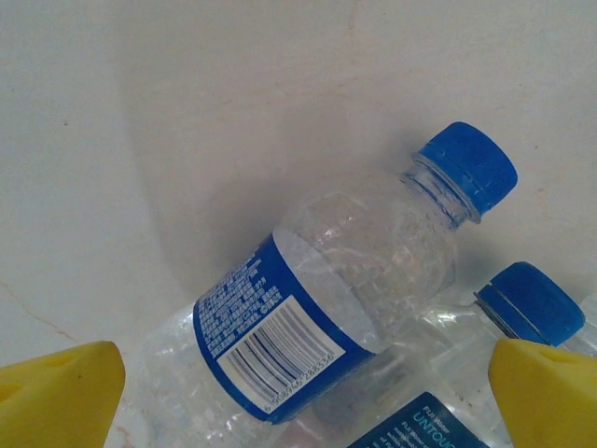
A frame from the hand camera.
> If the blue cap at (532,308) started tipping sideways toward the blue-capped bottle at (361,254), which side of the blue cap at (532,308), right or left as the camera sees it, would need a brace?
Left.
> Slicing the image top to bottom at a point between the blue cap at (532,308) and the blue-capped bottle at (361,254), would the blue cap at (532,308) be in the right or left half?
Right.
